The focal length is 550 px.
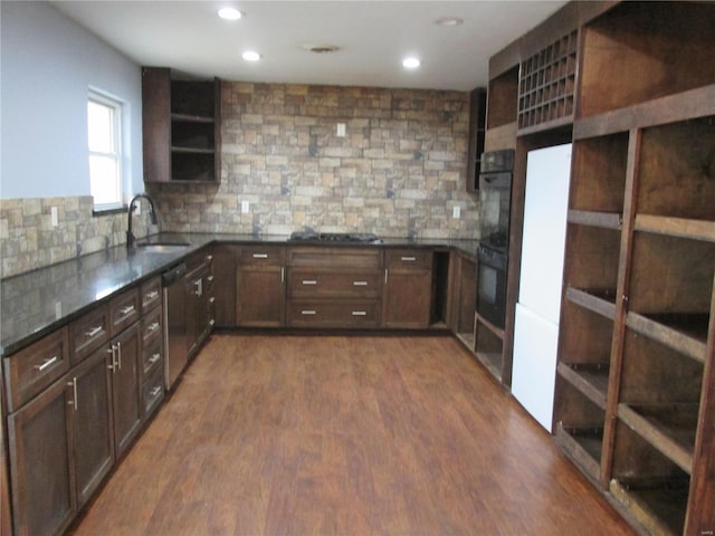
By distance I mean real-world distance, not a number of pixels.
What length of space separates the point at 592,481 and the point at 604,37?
2.17 metres

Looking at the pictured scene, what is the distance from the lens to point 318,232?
18.3 ft

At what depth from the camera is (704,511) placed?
1.87 m

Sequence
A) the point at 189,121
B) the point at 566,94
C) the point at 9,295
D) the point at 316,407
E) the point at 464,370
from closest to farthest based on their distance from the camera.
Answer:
the point at 9,295 < the point at 566,94 < the point at 316,407 < the point at 464,370 < the point at 189,121

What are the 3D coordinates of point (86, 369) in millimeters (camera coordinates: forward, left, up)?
(2223, 1088, -406)

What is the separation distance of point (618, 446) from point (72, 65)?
146 inches

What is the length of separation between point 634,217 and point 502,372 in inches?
70.7

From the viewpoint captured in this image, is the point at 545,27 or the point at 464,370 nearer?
the point at 545,27

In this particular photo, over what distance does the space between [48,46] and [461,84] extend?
3468 mm

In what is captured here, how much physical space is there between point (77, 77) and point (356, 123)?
2.68 metres

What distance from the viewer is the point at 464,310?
5020mm

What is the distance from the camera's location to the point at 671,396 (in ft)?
8.21

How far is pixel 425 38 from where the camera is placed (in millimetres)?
3688

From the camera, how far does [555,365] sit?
119 inches

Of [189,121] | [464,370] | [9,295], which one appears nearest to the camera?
[9,295]

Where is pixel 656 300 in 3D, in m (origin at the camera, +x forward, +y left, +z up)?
(2.41, -1.30, -0.14)

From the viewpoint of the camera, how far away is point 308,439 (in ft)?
9.95

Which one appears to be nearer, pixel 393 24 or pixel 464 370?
pixel 393 24

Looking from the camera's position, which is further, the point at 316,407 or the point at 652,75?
the point at 316,407

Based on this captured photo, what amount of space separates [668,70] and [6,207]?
3.37 meters

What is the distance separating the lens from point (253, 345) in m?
4.81

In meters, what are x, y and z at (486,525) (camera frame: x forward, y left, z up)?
(2.30, -0.54, -1.07)

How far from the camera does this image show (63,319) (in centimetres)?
198
